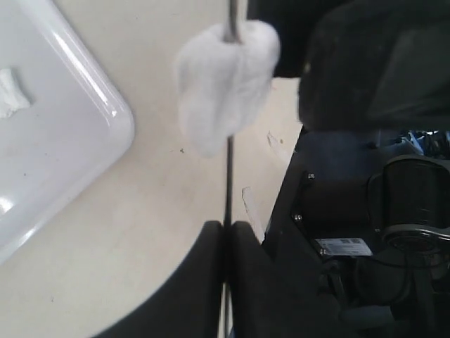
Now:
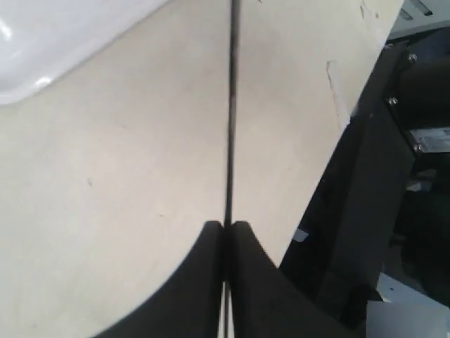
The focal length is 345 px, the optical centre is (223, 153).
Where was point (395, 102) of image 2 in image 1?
[300, 218]
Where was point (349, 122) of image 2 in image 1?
[263, 239]
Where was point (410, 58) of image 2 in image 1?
[310, 177]
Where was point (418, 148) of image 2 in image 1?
[323, 253]
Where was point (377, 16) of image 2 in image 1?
[281, 142]
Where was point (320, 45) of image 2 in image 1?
[235, 176]
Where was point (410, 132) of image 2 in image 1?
[316, 240]
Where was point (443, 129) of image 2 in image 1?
[340, 239]
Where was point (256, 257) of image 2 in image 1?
on the gripper
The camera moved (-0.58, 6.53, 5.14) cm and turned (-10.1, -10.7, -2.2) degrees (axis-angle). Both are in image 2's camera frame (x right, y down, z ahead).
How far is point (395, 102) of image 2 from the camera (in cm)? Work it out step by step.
Same point in image 1: (300, 218)
Lens distortion: small
With the camera's turn undone = (300, 218) rotated by (10.1, 10.7, 2.2) degrees = (368, 163)
Disparity in y = 163 - 102 = 61 px
Pixels from centre = 163 - 153 = 10 px
Depth = (focal length * move down - pixels from centre * move ahead) / disparity = (345 * 6.53 - 10 * 5.14) / 61 = (2252.85 - 51.4) / 61 = 2201.45 / 61 = 36.1 cm
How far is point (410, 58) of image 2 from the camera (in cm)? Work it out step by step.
Same point in image 1: (310, 177)
Lens distortion: small
With the camera's turn undone = (310, 177) rotated by (10.1, 10.7, 2.2) degrees = (383, 120)
Disparity in y = 120 - 58 = 62 px
Pixels from centre = 120 - 153 = -33 px
Depth = (focal length * move down - pixels from centre * move ahead) / disparity = (345 * 6.53 - (-33) * 5.14) / 62 = (2252.85 - (-169.62)) / 62 = 2422.47 / 62 = 39.1 cm
